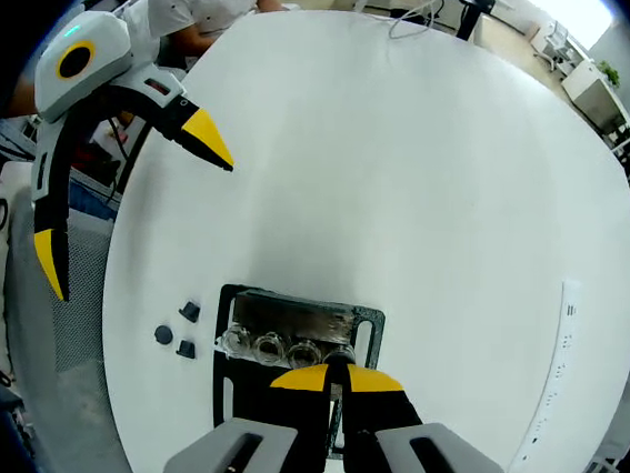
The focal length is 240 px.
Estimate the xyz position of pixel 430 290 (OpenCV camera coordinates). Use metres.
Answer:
(0.100, 0.046, 0.183)

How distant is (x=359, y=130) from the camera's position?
220 millimetres

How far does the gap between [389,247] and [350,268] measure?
0.038m

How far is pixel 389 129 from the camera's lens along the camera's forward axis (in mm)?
219

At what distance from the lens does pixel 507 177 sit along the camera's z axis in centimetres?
20.3

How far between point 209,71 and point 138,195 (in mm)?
207

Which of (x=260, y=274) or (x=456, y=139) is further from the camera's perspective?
(x=456, y=139)

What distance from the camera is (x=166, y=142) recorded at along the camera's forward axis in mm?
236

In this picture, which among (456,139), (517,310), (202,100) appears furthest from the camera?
(202,100)

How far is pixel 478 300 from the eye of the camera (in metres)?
0.177

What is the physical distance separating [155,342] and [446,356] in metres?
0.286

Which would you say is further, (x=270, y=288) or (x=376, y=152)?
(x=376, y=152)

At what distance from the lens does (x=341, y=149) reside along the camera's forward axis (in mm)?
216

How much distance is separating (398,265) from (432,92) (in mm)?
229

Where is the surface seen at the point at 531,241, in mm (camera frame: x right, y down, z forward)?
(246, 0, 185)

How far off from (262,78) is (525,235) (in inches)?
14.45

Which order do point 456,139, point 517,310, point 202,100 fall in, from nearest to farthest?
point 517,310
point 456,139
point 202,100

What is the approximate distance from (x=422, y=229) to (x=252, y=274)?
154 mm

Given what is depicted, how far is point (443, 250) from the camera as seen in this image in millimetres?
189

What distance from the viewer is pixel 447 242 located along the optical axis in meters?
0.191

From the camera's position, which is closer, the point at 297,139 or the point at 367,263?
the point at 367,263

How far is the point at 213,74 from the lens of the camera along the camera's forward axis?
26.0 cm

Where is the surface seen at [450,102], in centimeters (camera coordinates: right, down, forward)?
(16.7, -17.5, 22.8)
